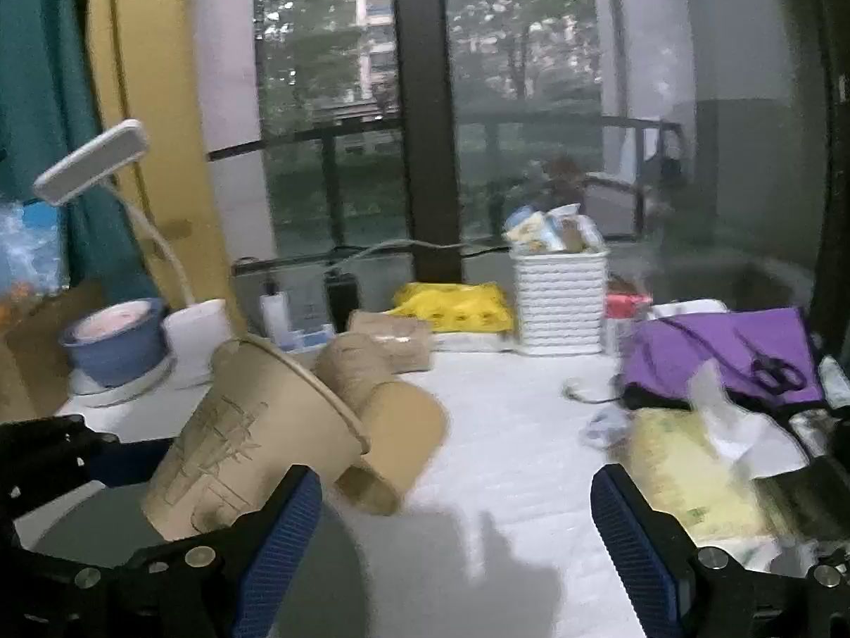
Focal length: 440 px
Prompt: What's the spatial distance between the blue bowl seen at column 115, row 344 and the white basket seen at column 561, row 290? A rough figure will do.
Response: ~21 inches.

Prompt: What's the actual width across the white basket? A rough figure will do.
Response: ~4 inches.

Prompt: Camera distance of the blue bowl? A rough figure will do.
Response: ~16 inches.

